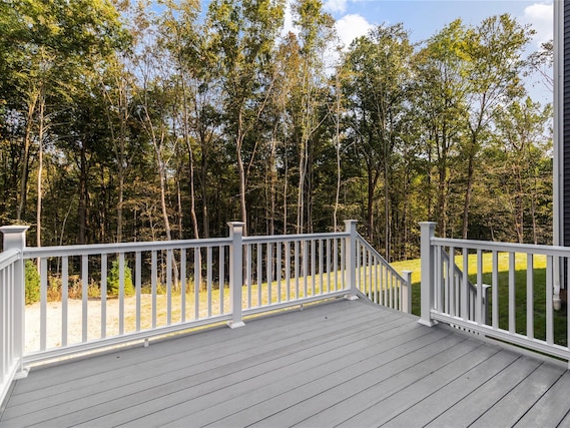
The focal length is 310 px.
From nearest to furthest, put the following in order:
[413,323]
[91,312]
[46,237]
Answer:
[413,323]
[91,312]
[46,237]

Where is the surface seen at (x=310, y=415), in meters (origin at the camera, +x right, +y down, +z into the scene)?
(0.14, 1.09, 1.66)

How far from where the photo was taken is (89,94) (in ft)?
33.3

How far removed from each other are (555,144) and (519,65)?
788 cm

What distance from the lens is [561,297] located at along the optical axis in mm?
4847

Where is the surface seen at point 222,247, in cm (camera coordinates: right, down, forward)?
(-61, 33, 306)

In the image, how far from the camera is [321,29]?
9.88 metres

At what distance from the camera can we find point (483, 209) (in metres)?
13.1

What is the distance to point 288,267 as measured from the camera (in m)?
3.24

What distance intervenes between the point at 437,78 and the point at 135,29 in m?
10.5

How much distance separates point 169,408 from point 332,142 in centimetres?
1244

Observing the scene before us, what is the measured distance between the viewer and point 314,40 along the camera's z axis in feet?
32.6

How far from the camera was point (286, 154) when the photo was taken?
12.9 meters

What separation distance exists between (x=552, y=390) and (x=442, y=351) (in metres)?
0.70

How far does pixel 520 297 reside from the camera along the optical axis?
5.51 m

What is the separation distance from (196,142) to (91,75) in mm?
3869

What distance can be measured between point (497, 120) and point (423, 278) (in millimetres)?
11882

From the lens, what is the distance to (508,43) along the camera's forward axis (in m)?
10.5

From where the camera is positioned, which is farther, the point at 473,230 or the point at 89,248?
the point at 473,230

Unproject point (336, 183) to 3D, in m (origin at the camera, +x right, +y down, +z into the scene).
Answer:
(2.43, -1.43, 14.54)

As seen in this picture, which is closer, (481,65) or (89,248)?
(89,248)

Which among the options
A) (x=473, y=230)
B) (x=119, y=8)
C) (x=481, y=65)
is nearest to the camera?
(x=119, y=8)
